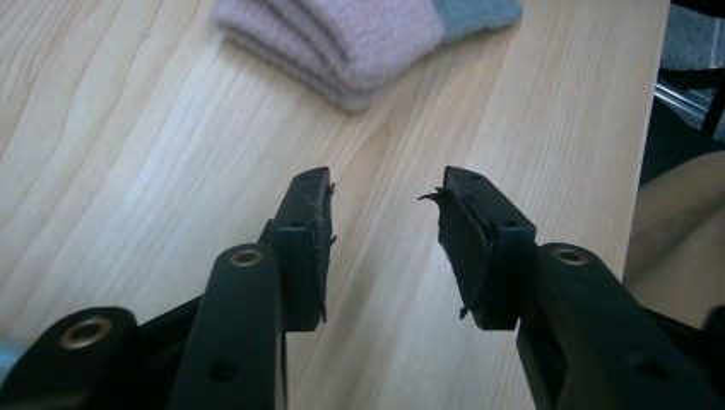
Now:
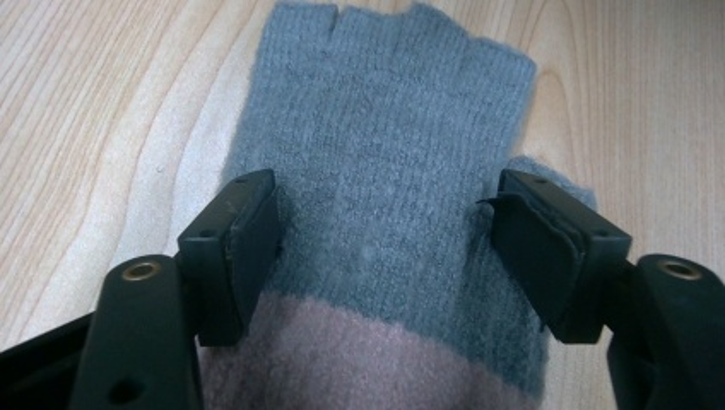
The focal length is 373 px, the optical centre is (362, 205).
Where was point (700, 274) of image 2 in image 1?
on the gripper
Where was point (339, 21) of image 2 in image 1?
out of view
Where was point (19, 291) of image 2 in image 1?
out of view
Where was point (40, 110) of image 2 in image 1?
out of view
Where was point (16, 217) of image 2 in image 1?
out of view
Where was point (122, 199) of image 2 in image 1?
out of view
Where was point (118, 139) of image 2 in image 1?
out of view
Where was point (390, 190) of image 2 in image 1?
out of view
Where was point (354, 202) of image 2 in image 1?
out of view
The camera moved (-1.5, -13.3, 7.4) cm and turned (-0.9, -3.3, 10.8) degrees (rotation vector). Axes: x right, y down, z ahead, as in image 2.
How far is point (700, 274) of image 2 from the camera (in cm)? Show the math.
Same point in image 1: it moves with the camera, so can't triangulate
Depth ≈ 5.9 cm
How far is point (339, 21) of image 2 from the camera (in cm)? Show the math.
Same point in image 1: out of view, so can't triangulate
Depth ≈ 11.4 cm
